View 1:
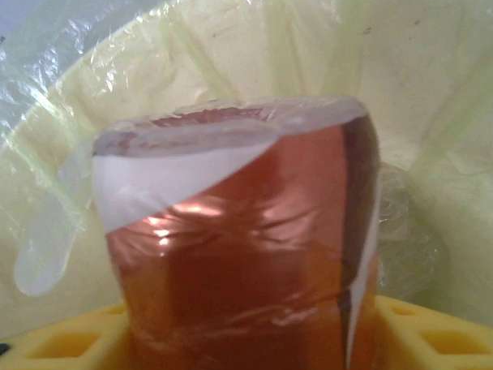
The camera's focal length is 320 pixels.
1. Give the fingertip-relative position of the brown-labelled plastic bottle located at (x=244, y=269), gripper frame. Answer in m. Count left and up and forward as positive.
[+0.004, +0.032, -0.020]
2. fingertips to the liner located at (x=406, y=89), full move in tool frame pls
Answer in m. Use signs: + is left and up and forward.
[-0.076, +0.048, +0.102]
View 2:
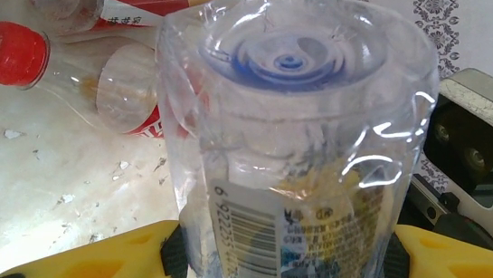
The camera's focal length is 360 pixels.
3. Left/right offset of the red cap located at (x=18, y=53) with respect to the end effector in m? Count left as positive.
+0.127
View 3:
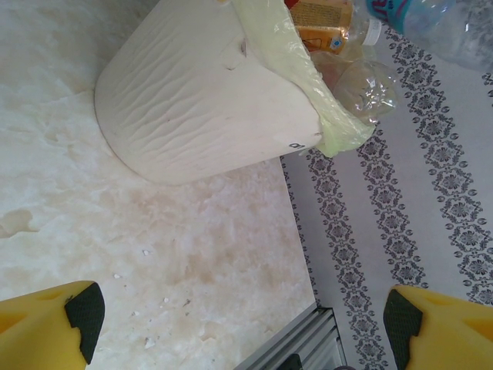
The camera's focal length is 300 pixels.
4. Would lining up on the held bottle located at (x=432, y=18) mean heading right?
yes
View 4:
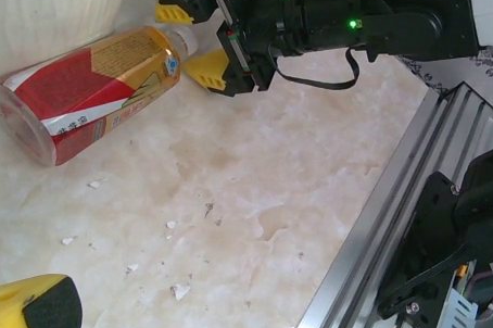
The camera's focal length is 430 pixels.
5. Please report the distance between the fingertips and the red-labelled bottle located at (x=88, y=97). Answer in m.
0.289
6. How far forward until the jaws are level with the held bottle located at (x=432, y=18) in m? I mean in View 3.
0.204
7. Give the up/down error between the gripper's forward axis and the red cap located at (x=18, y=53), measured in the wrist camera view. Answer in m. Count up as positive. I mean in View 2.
+0.023
